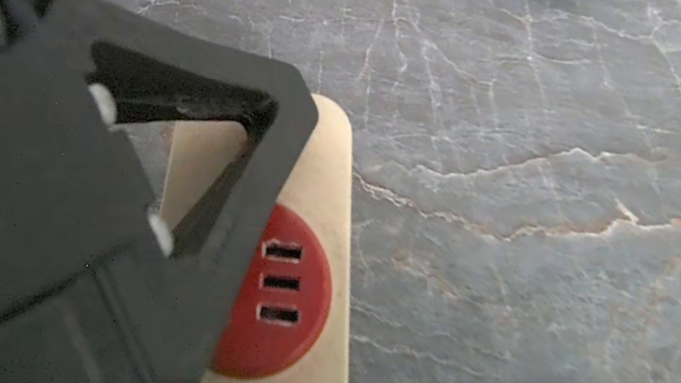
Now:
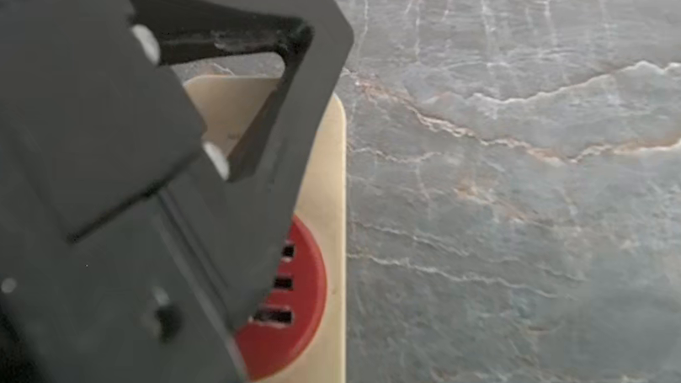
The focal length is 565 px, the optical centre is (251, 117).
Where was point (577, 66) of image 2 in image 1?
[516, 147]
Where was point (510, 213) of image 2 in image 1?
[444, 287]
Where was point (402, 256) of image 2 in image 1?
hidden
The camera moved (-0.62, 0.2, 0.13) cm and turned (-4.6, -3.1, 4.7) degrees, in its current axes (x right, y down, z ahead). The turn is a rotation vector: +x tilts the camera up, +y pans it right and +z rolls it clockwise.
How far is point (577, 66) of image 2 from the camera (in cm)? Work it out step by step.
Match in image 1: (516, 147)
Lens distortion: small
Corrected for the turn = (516, 147) rotated by (4.6, 3.1, -4.7) degrees = (554, 78)
Parallax in x = 554 − 577 = -23 px
Pixels from centre = 554 − 251 = 303 px
Depth = (focal length × move right − pixels from centre × move ahead) ÷ parallax = (565 × (-0.62) − 303 × 0.13) ÷ (-23) = (-350.3 − 39.39) ÷ (-23) = -389.69 ÷ (-23) = 16.9 cm
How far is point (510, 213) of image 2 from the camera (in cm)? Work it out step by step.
Match in image 1: (444, 287)
Lens distortion: small, but non-square pixels can throw off triangulation
Estimated depth ≈ 15.1 cm
